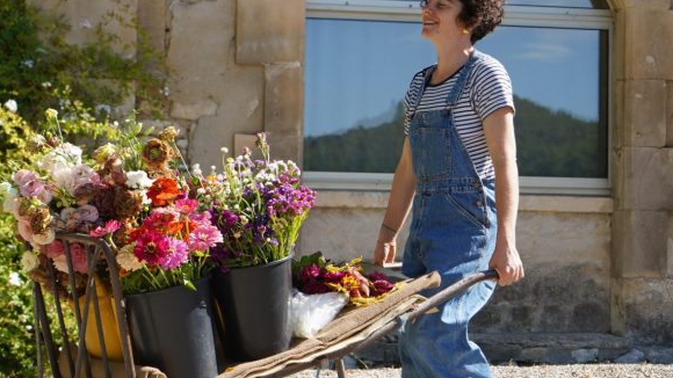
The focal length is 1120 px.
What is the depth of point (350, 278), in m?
3.52
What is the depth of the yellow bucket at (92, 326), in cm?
324.4
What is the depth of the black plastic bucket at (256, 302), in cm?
328.1
